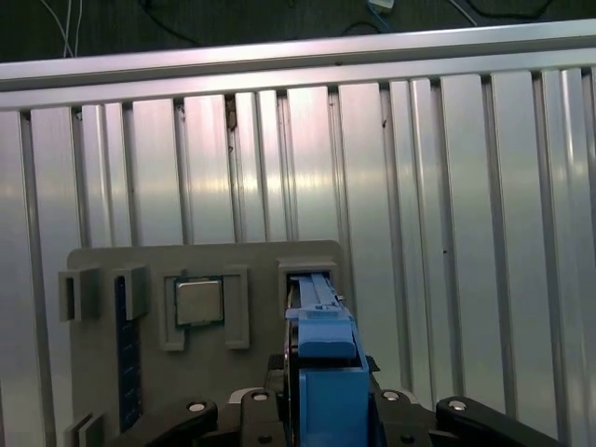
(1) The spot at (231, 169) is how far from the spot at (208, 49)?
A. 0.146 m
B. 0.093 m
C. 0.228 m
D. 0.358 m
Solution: B
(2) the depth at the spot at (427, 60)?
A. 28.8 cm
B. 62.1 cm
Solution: A
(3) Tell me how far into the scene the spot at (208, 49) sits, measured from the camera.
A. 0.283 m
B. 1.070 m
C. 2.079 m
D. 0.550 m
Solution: A
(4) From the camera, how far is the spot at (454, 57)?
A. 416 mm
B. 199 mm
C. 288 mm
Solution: C
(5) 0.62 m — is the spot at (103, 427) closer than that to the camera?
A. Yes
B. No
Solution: A
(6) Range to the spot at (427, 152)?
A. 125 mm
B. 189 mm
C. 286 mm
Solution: C
